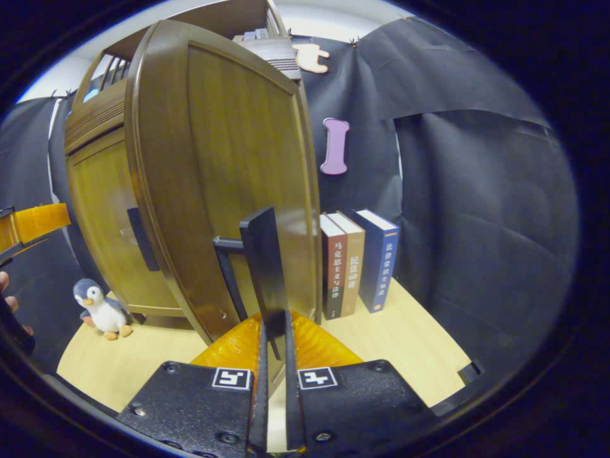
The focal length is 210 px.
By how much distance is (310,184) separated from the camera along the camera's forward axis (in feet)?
1.10

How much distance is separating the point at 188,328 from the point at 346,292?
481mm

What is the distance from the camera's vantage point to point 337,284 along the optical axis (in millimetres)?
473

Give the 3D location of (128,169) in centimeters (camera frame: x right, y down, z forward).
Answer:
(-32.3, -13.3, 25.8)

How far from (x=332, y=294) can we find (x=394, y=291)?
24.3 centimetres

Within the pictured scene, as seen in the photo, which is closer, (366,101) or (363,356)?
(363,356)

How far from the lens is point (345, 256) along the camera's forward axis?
0.44 metres

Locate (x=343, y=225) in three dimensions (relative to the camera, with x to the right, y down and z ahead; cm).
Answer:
(9.1, -0.9, 47.3)

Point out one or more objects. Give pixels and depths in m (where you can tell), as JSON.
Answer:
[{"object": "penguin toy", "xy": [101, 310]}, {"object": "table", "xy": [406, 343], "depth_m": 0.381}]

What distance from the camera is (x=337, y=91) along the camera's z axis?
2.748ft

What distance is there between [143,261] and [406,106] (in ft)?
3.67

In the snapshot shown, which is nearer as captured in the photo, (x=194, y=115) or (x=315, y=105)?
(x=194, y=115)

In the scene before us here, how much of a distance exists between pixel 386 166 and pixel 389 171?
0.03m

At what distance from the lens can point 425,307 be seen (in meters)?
0.81

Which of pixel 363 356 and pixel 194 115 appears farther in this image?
pixel 363 356

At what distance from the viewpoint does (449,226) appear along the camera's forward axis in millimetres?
649

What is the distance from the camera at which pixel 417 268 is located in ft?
3.02

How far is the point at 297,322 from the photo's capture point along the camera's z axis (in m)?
0.12
